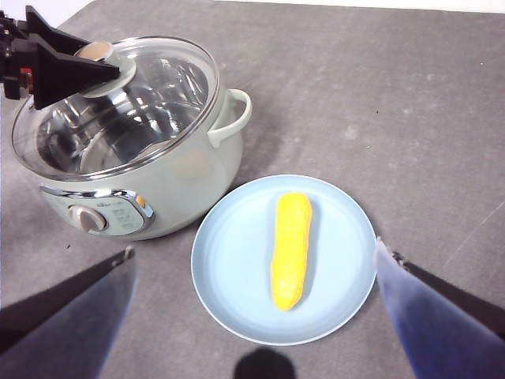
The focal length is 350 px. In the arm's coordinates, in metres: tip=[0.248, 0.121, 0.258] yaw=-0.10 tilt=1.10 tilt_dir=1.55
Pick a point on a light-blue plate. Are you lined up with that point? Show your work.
Light-blue plate: at (233, 241)
Going straight down, the gripper lands: below the image
Gap right in the image ≈ -0.060 m
Gap up in the image ≈ 0.161 m
Image right, in the arm's axes = (cos(yaw), sin(yaw)) = (cos(-0.10), sin(-0.10)) = (0.995, -0.100)
Image up, in the arm's axes = (-sin(yaw), cos(yaw)) = (0.100, 0.995)
Move = gap right · image right + gap up · image up = -0.060 · (0.995, -0.100) + 0.161 · (0.100, 0.995) = (-0.044, 0.166) m
Goal = tip + move = (0.248, 0.121) + (-0.044, 0.166) = (0.204, 0.287) m
Distance to move = √((-0.044)² + 0.166²) = 0.172 m
Lined up (within 0.02 m)? 0.172 ≥ 0.02, so no
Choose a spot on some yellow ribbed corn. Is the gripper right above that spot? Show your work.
Yellow ribbed corn: at (288, 266)
Going straight down, the gripper lands: below the image
Gap right in the image ≈ 0.003 m
Gap up in the image ≈ 0.109 m
Image right, in the arm's axes = (cos(yaw), sin(yaw)) = (cos(-0.10), sin(-0.10)) = (0.995, -0.100)
Image up, in the arm's axes = (-sin(yaw), cos(yaw)) = (0.100, 0.995)
Move = gap right · image right + gap up · image up = 0.003 · (0.995, -0.100) + 0.109 · (0.100, 0.995) = (0.014, 0.108) m
Goal = tip + move = (0.248, 0.121) + (0.014, 0.108) = (0.262, 0.229) m
Distance to move = √(0.014² + 0.108²) = 0.109 m
Lined up (within 0.02 m)? 0.109 ≥ 0.02, so no
